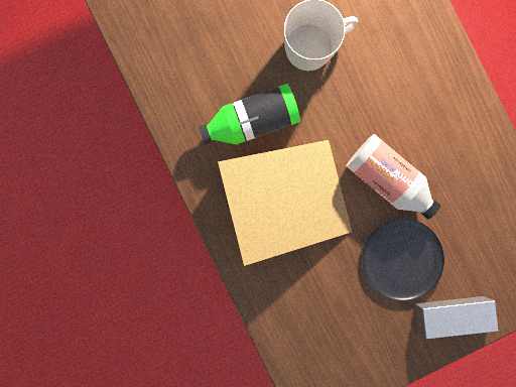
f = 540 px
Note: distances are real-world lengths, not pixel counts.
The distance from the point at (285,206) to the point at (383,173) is 0.156 m.
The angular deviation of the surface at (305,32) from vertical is 90°.
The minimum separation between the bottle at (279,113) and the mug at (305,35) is 0.035 m.
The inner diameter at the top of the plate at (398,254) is 0.132 m.
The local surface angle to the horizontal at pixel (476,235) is 0°.
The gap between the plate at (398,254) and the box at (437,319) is 0.008 m.
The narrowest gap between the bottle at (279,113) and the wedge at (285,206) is 0.026 m.
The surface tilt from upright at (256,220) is 61°.
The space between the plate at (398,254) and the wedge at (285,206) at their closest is 0.026 m.
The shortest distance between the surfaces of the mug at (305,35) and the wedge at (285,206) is 0.116 m.
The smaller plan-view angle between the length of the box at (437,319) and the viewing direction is 82°.
